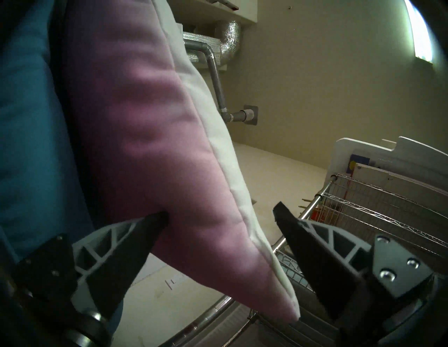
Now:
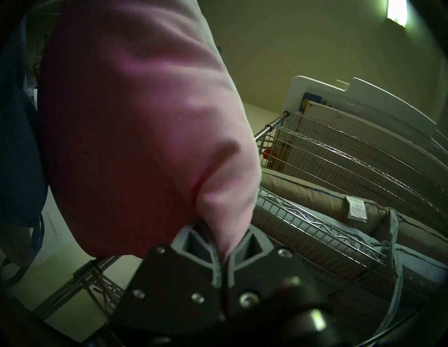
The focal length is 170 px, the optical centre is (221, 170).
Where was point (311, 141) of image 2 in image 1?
[364, 211]
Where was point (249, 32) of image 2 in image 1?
[285, 91]
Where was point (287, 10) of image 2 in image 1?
[320, 66]
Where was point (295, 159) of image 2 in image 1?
[347, 223]
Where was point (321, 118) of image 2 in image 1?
[371, 181]
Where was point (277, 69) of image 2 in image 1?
[315, 124]
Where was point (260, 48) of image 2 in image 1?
[296, 105]
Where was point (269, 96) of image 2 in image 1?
[309, 150]
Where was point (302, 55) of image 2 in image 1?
[339, 109]
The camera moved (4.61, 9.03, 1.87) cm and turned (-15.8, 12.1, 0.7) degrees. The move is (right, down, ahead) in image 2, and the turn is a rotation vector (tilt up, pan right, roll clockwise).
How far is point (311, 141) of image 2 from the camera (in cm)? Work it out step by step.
Same point in image 1: (364, 211)
Lens distortion: too large to triangulate
Estimated depth ~ 64.0 cm
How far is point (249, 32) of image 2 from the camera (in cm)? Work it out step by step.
Same point in image 1: (285, 91)
Lens distortion: too large to triangulate
Estimated depth ~ 181.6 cm
